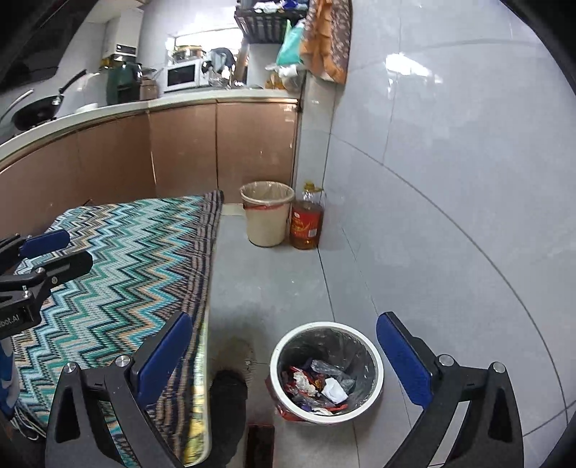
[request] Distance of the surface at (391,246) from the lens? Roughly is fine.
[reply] The camera is 45 cm from the surface at (391,246).
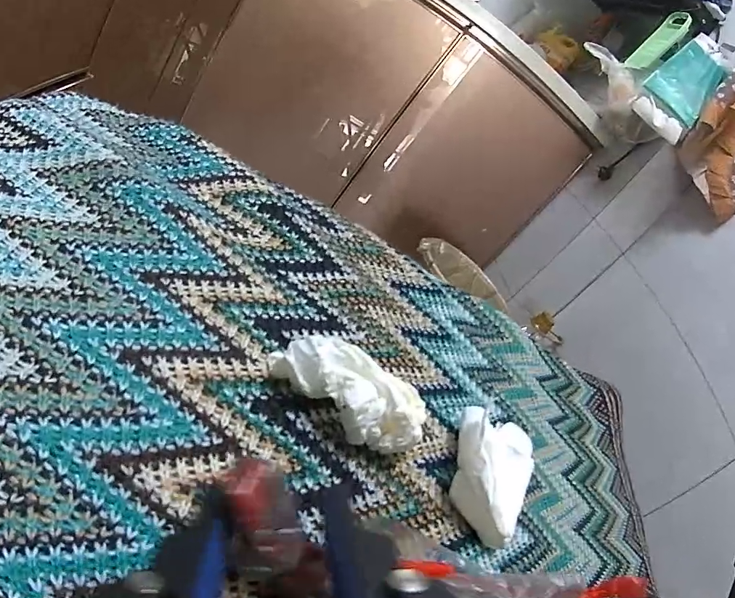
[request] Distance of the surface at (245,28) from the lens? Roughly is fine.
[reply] The camera is 86 cm from the surface at (245,28).
